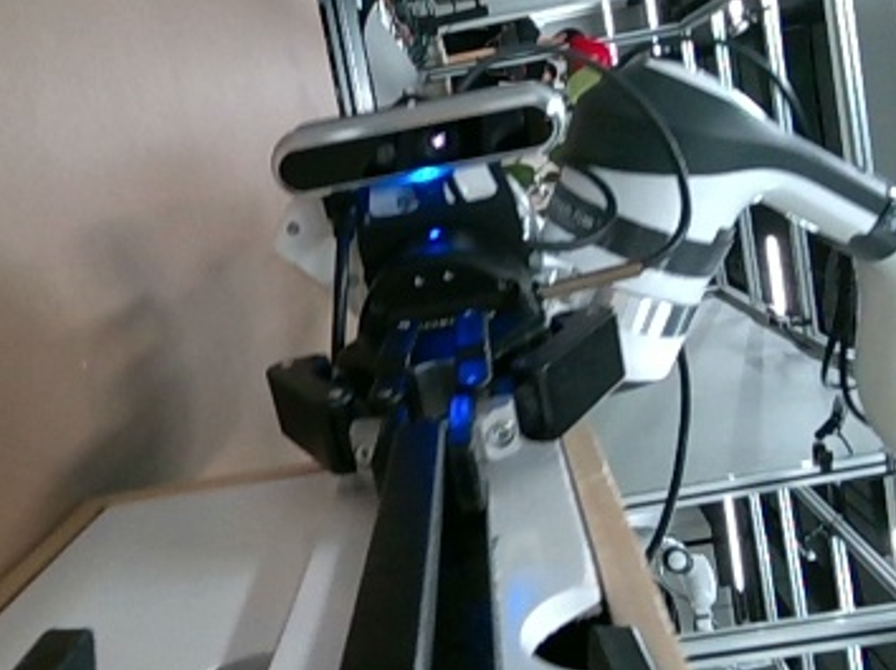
<question>Point to any bar, then give the depth in m.</question>
<answer>(413, 630), 0.160 m</answer>
